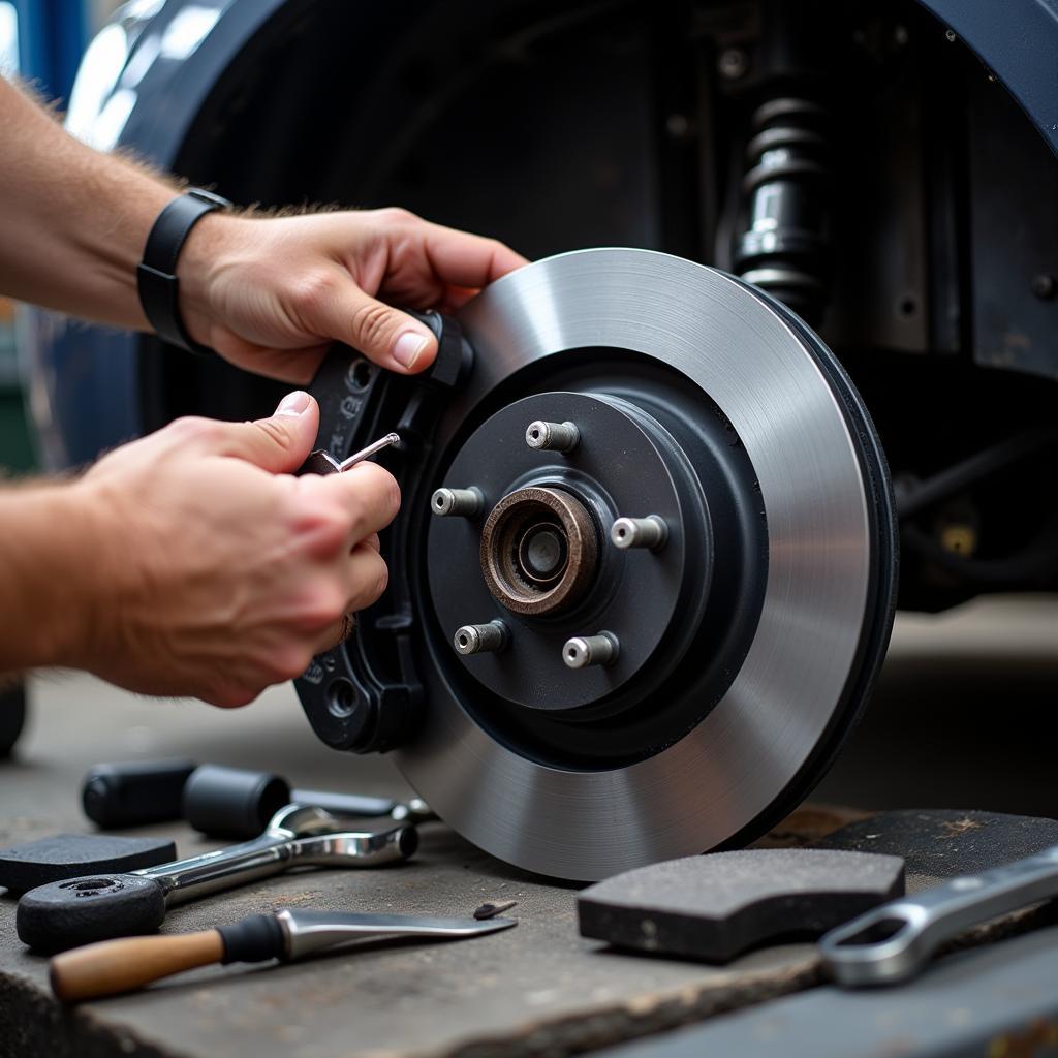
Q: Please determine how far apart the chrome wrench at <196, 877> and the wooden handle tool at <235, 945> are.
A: Best guess: 136 mm.
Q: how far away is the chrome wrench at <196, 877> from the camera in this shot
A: It's roughly 883 mm from the lens.
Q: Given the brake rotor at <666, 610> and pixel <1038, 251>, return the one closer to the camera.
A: It looks like the brake rotor at <666, 610> is nearer.
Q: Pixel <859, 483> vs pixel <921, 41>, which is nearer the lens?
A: Looks like pixel <859, 483>.
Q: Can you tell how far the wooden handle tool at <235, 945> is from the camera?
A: I'd say 752 mm.
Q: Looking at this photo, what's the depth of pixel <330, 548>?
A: Somewhere near 771 mm.
